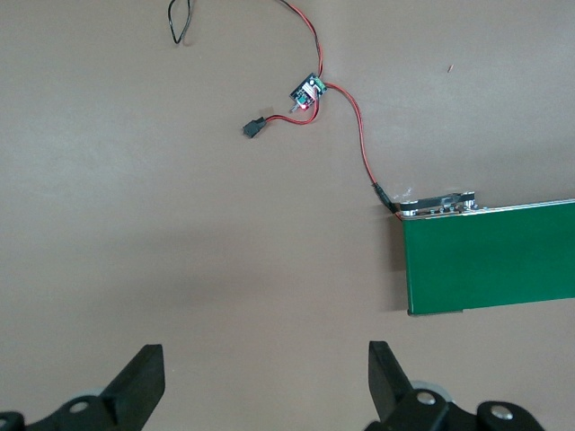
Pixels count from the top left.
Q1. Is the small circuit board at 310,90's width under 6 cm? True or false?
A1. True

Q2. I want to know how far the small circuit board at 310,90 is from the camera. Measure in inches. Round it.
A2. 21

